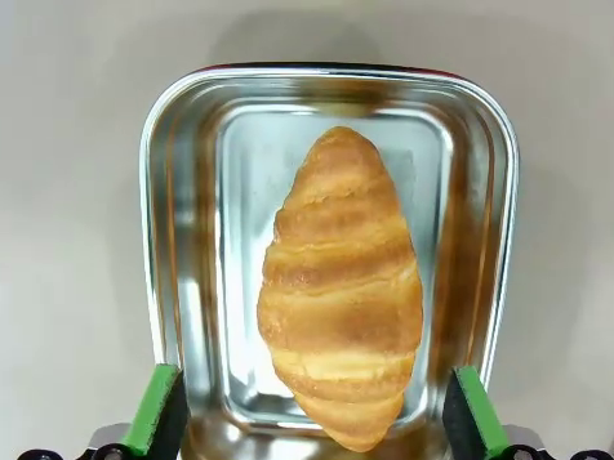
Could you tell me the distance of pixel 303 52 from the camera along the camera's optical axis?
189 millimetres

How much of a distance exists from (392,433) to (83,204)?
19.5 centimetres

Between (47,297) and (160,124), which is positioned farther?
(47,297)

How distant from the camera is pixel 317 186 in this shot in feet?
0.561

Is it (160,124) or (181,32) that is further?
(181,32)

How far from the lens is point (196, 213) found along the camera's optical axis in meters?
0.194

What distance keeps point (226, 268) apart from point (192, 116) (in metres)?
0.076

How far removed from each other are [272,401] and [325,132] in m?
0.138

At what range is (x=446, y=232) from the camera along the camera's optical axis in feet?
0.649

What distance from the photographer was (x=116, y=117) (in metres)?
0.203

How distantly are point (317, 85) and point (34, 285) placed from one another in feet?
0.634

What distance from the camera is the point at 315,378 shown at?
17.5cm

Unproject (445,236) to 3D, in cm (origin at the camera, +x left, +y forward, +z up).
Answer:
(-6.0, 19.8, -0.3)

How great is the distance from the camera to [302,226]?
17.2 centimetres

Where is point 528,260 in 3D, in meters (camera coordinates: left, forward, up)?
(-0.105, 0.204, -0.015)

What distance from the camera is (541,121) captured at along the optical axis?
0.186 m
